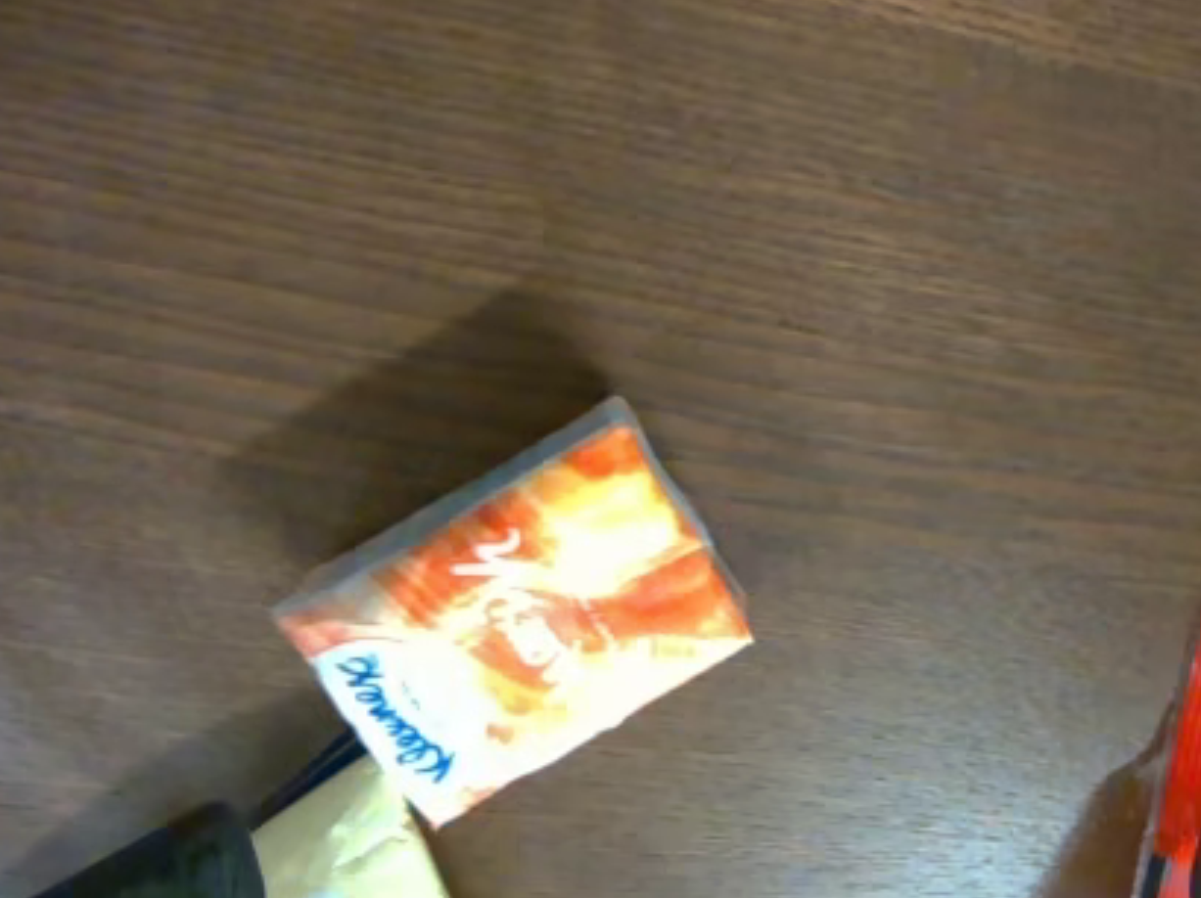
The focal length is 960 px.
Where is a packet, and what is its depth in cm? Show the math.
Location: (538, 603)
Opposite edges: (344, 718), (691, 516)
Size in the image = √((691 − 344)² + (718 − 516)²) = 402 px
True size ≈ 7.3 cm
Depth = focal length × true size ÷ size in the image = 960 × 7.3 ÷ 402 = 17.4 cm
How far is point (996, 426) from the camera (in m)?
0.206
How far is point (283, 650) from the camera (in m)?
0.200
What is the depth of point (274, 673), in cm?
20.1
